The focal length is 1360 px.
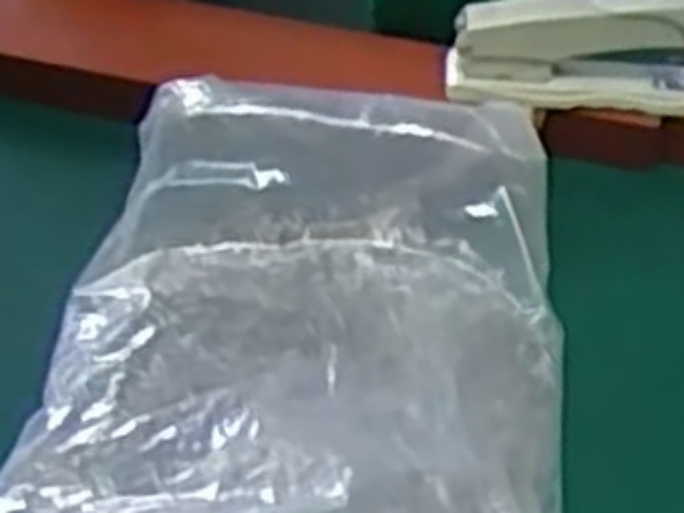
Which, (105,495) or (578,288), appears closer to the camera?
(105,495)

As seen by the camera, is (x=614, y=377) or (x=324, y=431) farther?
(x=614, y=377)

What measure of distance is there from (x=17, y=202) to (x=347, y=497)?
289mm

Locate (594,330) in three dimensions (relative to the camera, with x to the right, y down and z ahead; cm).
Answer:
(10.2, 3.0, 54.8)

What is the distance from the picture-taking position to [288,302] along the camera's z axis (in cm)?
53.3

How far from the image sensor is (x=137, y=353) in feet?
1.620

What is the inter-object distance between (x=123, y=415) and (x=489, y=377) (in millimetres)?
132

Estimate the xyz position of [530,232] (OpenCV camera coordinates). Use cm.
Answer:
(7.5, -1.0, 54.4)

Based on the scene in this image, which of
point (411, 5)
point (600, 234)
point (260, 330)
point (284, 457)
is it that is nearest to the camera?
point (284, 457)

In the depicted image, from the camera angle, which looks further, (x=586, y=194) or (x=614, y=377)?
(x=586, y=194)

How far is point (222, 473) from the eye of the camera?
0.439 meters

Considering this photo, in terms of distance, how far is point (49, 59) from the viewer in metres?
0.690

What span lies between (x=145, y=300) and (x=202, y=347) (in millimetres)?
28

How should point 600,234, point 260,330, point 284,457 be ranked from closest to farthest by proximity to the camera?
point 284,457 < point 260,330 < point 600,234

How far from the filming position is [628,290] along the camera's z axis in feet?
1.904

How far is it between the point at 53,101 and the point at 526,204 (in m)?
0.260

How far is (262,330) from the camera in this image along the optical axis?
524 mm

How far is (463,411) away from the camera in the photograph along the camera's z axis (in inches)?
18.82

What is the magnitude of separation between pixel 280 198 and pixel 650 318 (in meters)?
0.161

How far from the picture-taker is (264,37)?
2.263ft

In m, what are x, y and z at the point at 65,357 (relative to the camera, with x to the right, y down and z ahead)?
(-0.101, 0.037, 0.498)

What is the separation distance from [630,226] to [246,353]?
0.204 meters

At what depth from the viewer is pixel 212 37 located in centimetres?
69.2
